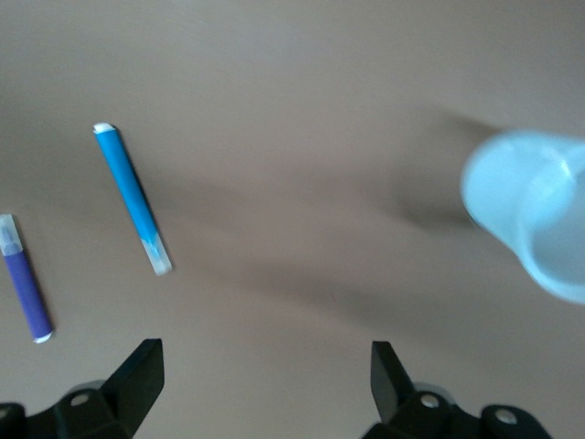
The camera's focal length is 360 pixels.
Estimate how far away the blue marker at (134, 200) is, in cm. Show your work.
Real span ~ 13.5 cm
Edge pixels: (101, 123), (165, 272)
Span in the image = sqrt((165 - 101)**2 + (272 - 123)**2) = 162 px
Distance from the camera = focal length * real span / span in the image = 360 * 13.5 / 162 = 30.0 cm
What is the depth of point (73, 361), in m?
0.368
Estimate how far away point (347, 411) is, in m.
0.364
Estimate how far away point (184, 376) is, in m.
0.364
